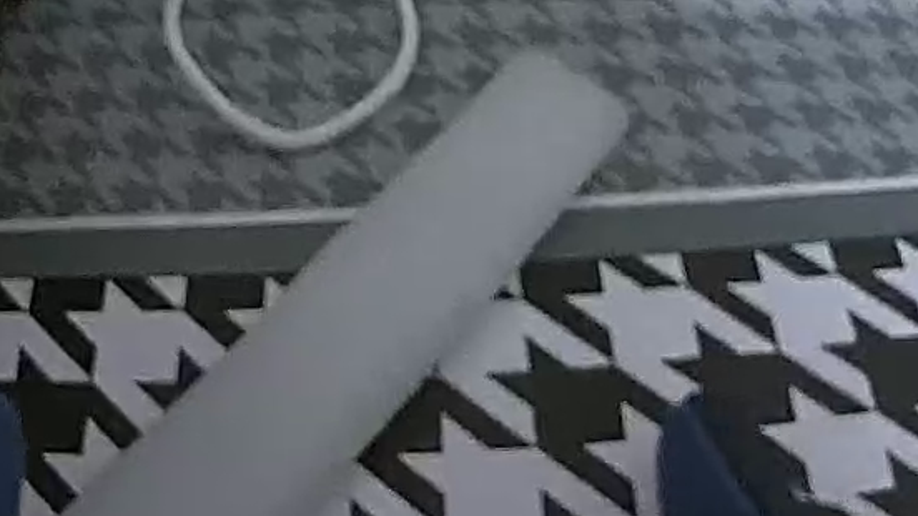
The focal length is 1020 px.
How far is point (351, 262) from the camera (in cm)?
13.7
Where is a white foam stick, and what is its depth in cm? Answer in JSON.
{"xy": [266, 436], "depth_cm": 12.3}
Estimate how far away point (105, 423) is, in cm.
13.6
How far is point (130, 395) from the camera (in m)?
0.14
